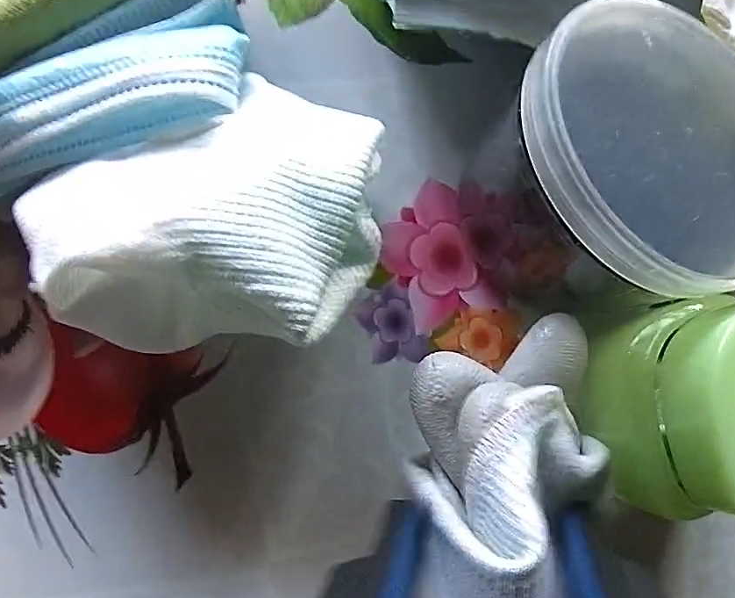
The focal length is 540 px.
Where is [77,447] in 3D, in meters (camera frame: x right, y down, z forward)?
(-0.079, 0.035, 0.125)

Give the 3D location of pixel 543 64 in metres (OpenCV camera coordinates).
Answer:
(0.031, -0.046, 0.093)

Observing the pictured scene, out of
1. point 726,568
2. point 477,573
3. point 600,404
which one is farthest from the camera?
point 726,568

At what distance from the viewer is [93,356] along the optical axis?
12.9cm

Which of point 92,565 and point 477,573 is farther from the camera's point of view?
point 92,565

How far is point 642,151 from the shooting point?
93 millimetres

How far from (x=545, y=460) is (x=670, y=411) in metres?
0.030

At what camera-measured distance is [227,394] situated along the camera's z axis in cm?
13.2

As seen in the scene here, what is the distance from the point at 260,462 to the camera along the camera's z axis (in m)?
0.130

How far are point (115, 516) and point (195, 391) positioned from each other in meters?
0.040

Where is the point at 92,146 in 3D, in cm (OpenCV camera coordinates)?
(-6.0, -3.4, 10.3)

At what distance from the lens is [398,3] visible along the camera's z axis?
0.122m

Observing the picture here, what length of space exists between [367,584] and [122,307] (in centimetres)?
6.7

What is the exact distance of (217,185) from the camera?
0.094m

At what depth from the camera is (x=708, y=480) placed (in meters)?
0.087

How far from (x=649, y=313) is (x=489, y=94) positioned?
0.084m

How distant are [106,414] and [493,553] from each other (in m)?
0.101

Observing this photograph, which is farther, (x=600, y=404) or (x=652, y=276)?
(x=600, y=404)

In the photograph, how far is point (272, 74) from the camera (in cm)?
14.8

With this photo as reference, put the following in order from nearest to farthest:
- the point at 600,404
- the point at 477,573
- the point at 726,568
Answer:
the point at 477,573 < the point at 600,404 < the point at 726,568

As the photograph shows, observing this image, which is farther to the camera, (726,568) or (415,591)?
(726,568)

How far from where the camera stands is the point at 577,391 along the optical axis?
0.121 metres
